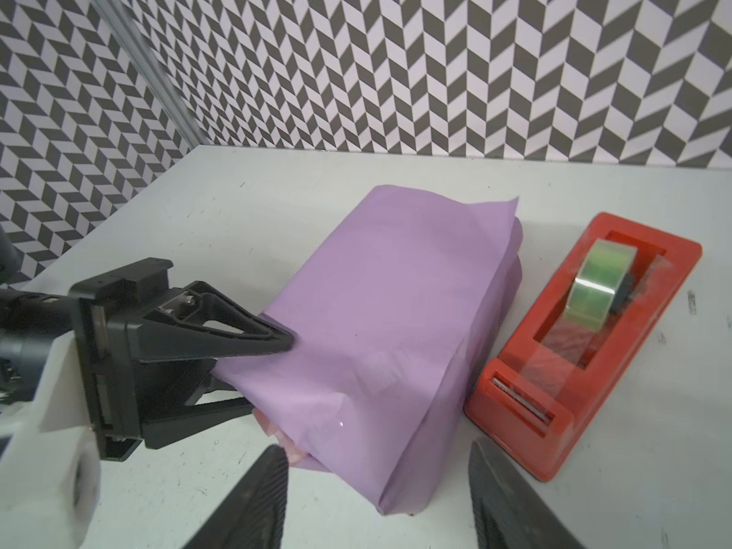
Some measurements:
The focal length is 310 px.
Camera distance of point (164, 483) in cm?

23.1 centimetres.

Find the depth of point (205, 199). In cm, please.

51.1 centimetres.

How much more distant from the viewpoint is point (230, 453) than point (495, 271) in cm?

4.0 centimetres.

